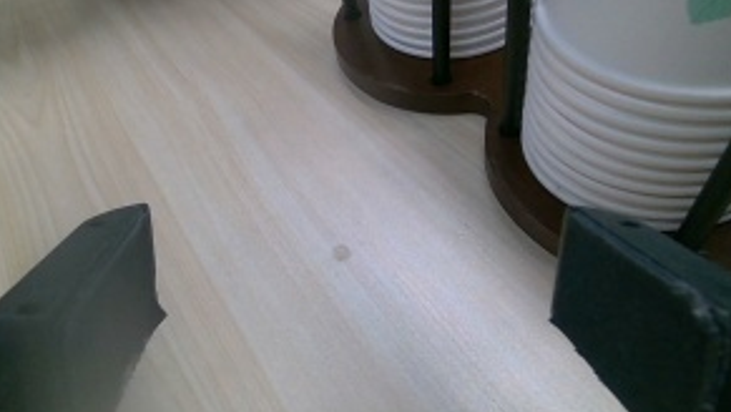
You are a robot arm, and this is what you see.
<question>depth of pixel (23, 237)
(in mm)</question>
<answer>214</answer>
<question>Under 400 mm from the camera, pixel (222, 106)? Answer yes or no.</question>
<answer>yes</answer>
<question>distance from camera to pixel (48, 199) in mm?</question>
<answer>226</answer>
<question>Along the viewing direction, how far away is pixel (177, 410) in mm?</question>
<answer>162</answer>
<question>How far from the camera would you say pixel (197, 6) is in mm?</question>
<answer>307</answer>
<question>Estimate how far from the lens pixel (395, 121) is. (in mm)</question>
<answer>225</answer>
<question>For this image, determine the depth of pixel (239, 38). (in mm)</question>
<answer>280</answer>
